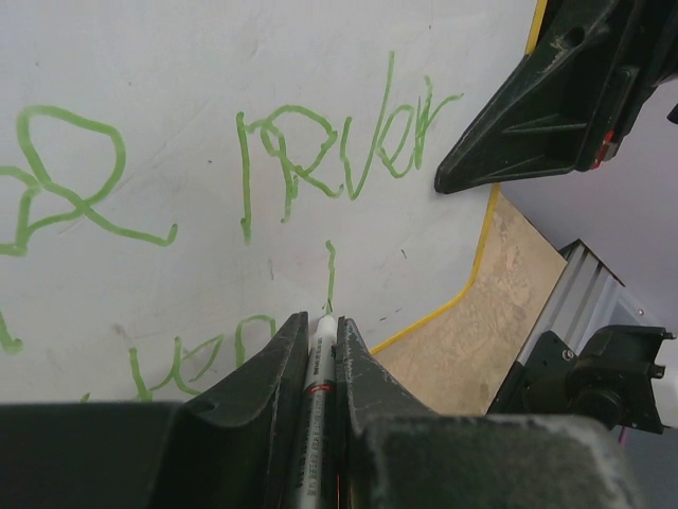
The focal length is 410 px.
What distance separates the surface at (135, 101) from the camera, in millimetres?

103 mm.

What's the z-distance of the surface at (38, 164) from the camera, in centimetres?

9.7 cm.

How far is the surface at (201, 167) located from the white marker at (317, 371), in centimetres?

6.8 cm.

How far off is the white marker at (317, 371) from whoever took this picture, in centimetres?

11.1 cm.

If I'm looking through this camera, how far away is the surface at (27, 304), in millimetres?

110 mm.

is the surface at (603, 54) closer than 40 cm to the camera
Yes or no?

Yes.

